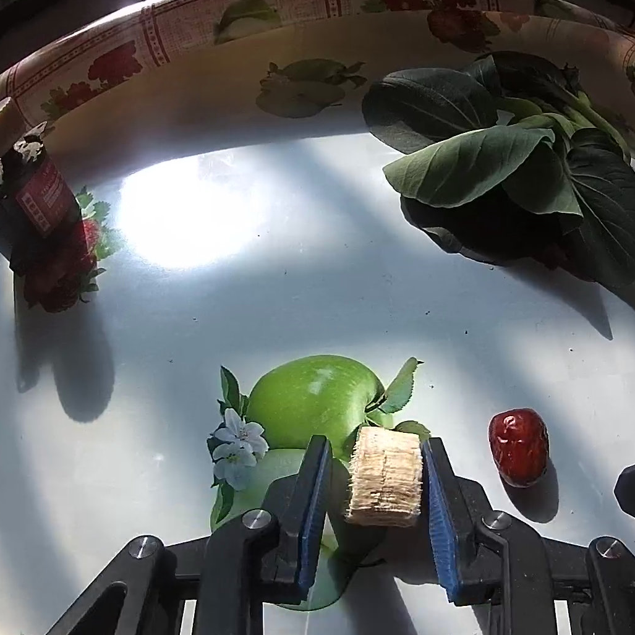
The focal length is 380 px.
Operator: Should someone behind the camera, looking the same way, grab the red date with their left or right hand if they want to reach across their body?
Robot: left
Operator: If this photo were mirrored by mistake, on which side of the pale cut chunk would the red date appear, left or right?
Robot: left
